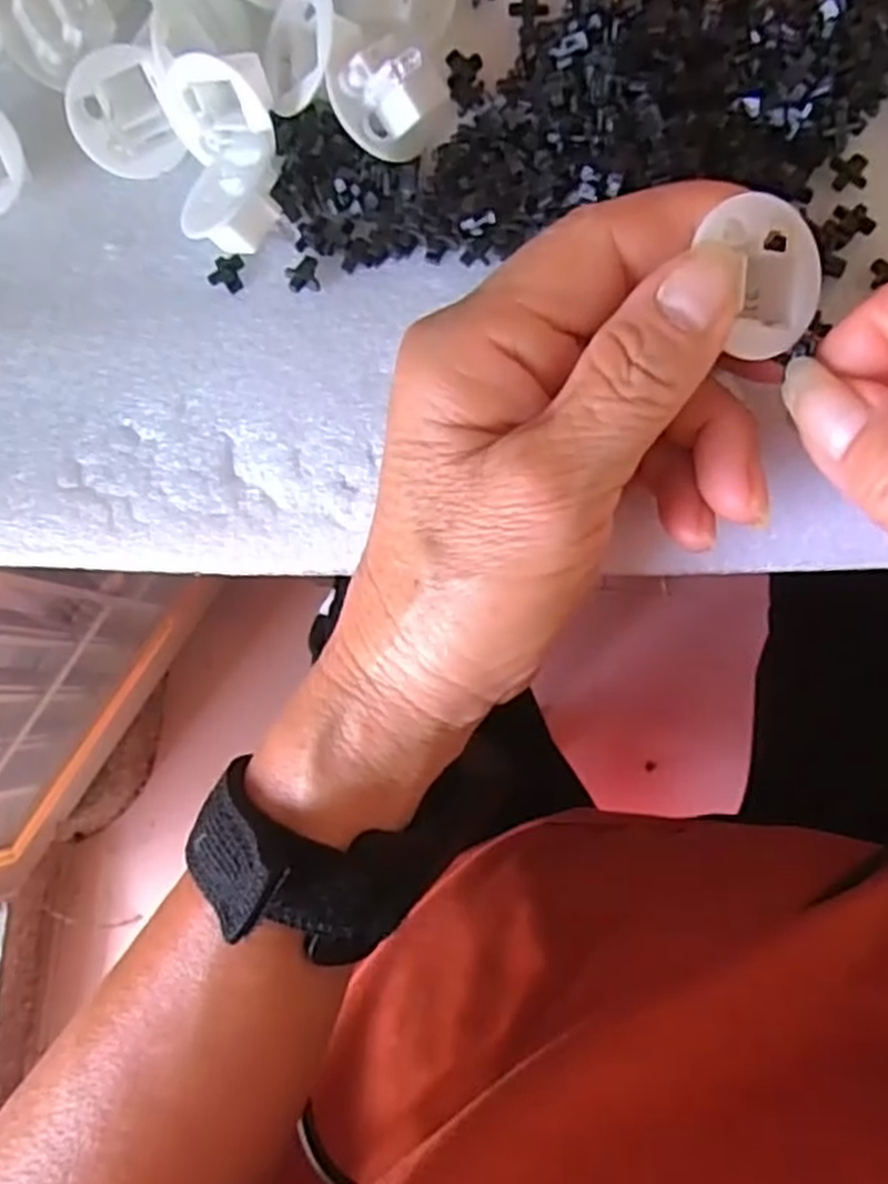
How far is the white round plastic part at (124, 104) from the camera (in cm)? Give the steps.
Endpoints: (98, 49), (146, 179)
Real span ~ 3.9 cm
Span in pixels = sqrt((146 - 98)**2 + (179 - 49)**2) = 139 px
Focal length ~ 840 px
Depth = focal length * real span / span in pixels = 840 * 3.9 / 139 = 23.6 cm
